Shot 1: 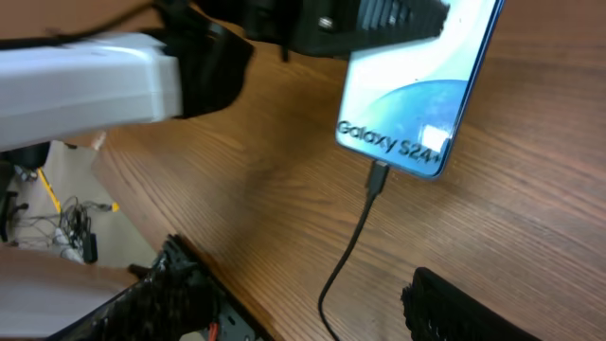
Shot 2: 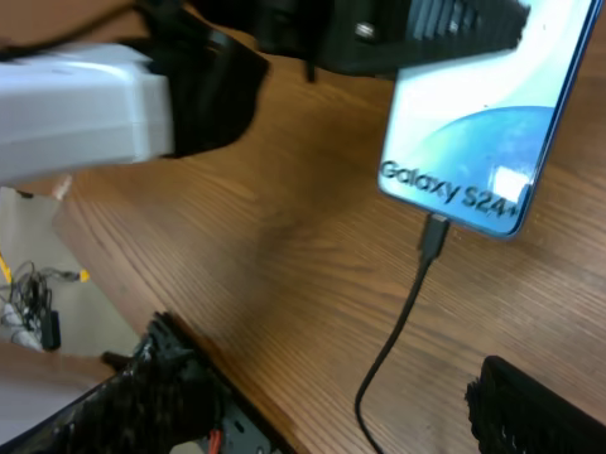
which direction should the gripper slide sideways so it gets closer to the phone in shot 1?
right
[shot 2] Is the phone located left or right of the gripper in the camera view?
right
